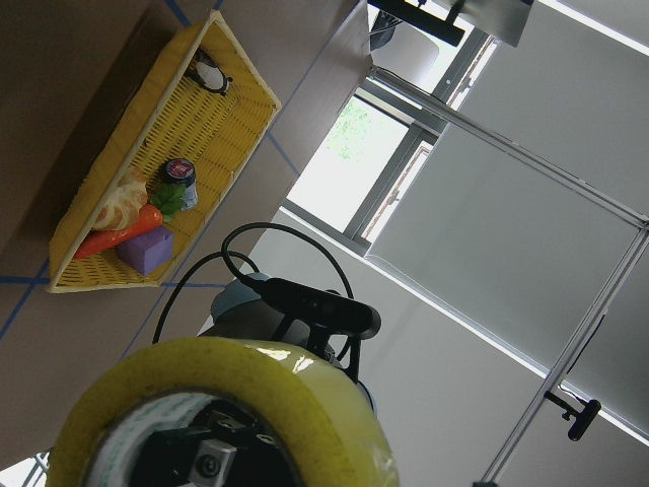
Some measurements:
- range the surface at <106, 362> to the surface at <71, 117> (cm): 63.3
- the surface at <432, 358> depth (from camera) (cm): 243.0
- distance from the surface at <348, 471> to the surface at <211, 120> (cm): 74.1
